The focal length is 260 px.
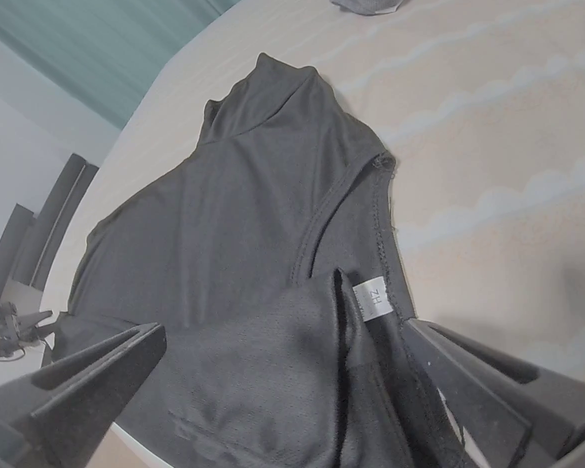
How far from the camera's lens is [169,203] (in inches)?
12.12

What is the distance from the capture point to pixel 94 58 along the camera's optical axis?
4.794 feet

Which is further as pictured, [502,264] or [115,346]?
[502,264]

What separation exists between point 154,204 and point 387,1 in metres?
0.391

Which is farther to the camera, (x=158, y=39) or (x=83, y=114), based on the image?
(x=83, y=114)

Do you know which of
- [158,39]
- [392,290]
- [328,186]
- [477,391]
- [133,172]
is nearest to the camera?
[477,391]

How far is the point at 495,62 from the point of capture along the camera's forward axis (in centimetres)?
13.2

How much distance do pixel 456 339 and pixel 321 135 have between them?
0.157 m

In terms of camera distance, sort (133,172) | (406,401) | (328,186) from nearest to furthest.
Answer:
(406,401) → (328,186) → (133,172)

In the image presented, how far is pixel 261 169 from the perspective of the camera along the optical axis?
222mm

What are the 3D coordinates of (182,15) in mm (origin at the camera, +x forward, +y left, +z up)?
(1198, 687, 1354)

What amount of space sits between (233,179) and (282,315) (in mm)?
149

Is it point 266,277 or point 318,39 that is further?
point 318,39

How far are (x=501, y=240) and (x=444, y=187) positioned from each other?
43mm

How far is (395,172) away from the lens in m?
0.154

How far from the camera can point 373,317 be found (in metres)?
0.126

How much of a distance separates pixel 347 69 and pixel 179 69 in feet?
2.866

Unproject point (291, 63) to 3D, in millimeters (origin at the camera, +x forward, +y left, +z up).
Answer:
(286, -1, 214)

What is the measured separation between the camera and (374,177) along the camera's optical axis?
0.152m

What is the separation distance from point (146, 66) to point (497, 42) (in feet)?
7.310

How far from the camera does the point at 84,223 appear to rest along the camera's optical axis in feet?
2.106

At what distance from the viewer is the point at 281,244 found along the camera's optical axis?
0.174m

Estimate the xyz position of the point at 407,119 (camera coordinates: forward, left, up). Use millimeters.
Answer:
(162, -82, 78)
